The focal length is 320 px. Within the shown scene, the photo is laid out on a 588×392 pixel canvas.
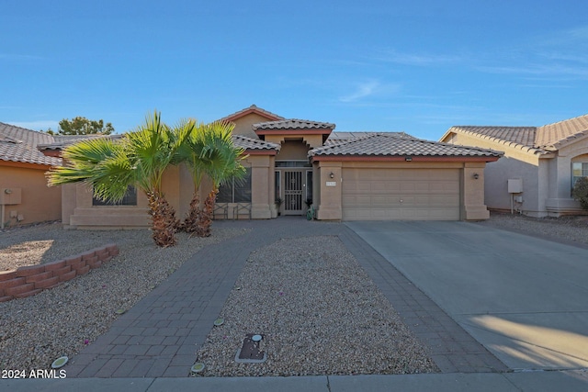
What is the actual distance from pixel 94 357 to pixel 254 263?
367 cm

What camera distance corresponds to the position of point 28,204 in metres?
14.4

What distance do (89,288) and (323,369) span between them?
4213 mm

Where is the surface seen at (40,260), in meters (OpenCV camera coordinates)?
(-5.41, 1.37, 6.88)

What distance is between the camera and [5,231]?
1236cm

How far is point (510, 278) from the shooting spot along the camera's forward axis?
5758 mm

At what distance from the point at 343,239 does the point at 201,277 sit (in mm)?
4820

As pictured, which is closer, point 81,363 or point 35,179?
point 81,363

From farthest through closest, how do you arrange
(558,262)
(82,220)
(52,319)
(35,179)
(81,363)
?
(35,179) → (82,220) → (558,262) → (52,319) → (81,363)

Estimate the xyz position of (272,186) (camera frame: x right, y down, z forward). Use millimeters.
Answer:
(-974, -414, 14516)

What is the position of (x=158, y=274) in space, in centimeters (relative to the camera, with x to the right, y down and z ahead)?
(-253, 148, 602)

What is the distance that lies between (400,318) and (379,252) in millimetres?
3619

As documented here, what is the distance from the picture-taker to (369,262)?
6.85m

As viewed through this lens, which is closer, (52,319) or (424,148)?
(52,319)

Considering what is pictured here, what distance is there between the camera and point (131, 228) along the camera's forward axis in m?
12.3

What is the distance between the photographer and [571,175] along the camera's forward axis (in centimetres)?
1462

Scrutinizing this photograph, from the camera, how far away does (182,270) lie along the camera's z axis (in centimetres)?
635

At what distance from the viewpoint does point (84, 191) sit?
12.4 meters

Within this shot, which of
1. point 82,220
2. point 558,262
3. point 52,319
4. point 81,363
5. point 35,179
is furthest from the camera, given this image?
point 35,179

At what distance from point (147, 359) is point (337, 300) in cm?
257

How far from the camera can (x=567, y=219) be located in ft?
45.1

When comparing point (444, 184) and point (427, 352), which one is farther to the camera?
point (444, 184)

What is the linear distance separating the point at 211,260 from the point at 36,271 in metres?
3.05
